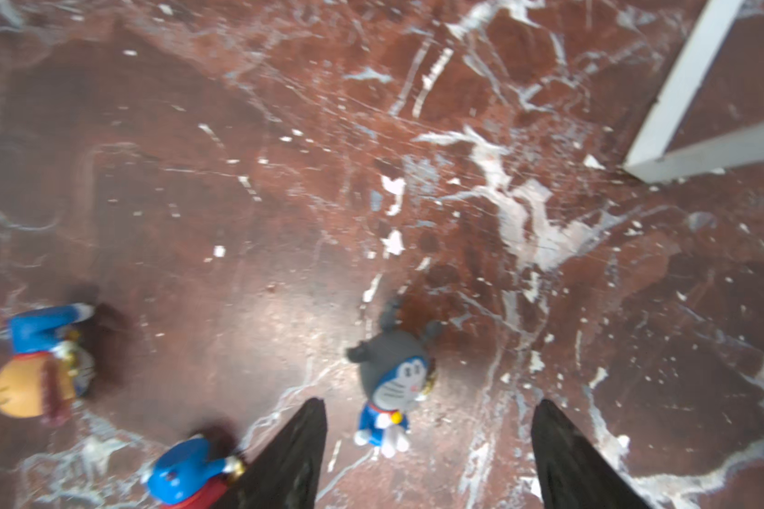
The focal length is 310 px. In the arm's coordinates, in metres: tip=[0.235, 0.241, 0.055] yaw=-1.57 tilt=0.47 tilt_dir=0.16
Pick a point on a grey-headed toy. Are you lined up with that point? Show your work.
Grey-headed toy: at (382, 370)
Going straight down, the gripper lands at: (426, 375)
Error right in the image ~ -0.016 m
Error up in the image ~ 0.003 m
Image right, in the arm's axes = (cos(yaw), sin(yaw)) = (cos(-1.57), sin(-1.57)) = (0.001, -1.000)
Image up, in the arm's axes = (-sin(yaw), cos(yaw)) = (1.000, 0.001)
Move = error right * image right + error up * image up = -0.016 * (0.001, -1.000) + 0.003 * (1.000, 0.001) = (0.003, 0.016) m
Target = tip + move = (0.235, 0.241) + (0.003, 0.016) = (0.238, 0.257) m
Length of the move = sqrt(0.003**2 + 0.016**2) = 0.016 m
Lined up (within 0.02 m)? 0.016 < 0.02, so yes
